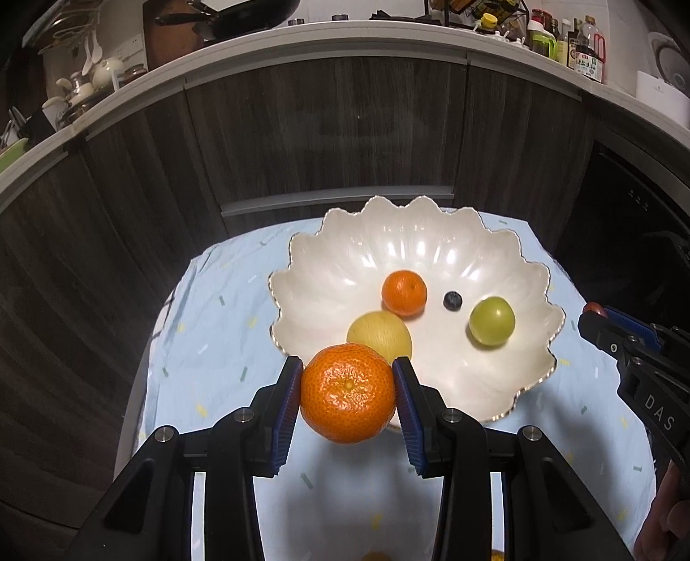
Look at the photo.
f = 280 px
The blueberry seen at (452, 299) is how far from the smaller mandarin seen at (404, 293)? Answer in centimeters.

The distance is about 6.0 cm.

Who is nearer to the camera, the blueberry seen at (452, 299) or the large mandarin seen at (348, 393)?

That would be the large mandarin.

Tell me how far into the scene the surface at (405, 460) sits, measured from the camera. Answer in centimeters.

18.5 cm, roughly.

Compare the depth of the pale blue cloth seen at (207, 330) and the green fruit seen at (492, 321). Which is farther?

The pale blue cloth is further.

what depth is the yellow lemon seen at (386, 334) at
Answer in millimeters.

Around 210 mm.

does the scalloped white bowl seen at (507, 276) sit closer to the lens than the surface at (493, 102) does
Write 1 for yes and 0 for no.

1

